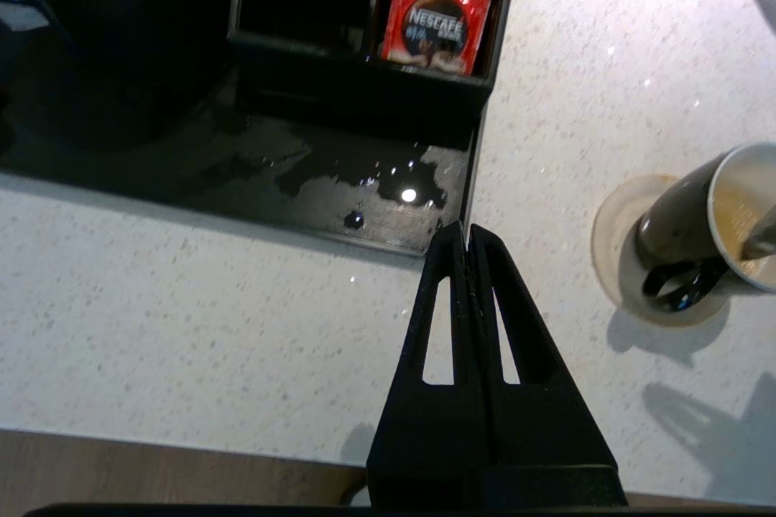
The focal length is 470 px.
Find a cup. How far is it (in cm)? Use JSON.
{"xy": [698, 221], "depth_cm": 27.2}
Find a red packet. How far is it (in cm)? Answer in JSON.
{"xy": [433, 34], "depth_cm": 31.4}
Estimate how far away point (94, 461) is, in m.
1.043
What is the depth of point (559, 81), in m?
0.373
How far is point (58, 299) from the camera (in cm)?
29.8
